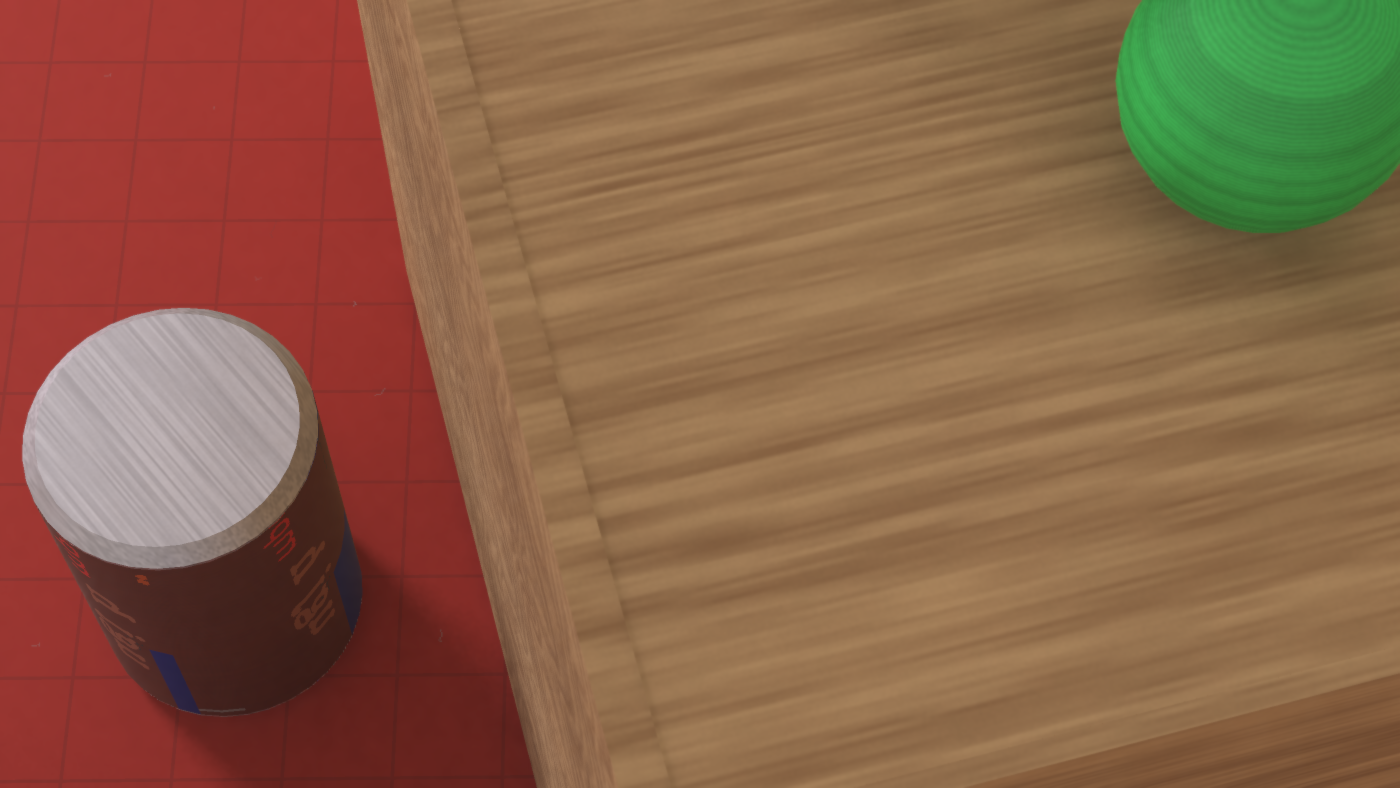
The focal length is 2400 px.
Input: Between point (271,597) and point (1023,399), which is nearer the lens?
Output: Pretty sure it's point (1023,399).
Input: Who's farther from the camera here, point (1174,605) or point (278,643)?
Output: Point (278,643), I'd say.
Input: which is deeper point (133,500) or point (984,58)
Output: It's point (133,500).
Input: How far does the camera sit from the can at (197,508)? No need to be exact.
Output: The can at (197,508) sits about 23 inches away.
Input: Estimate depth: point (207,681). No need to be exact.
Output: About 26 inches from the camera.
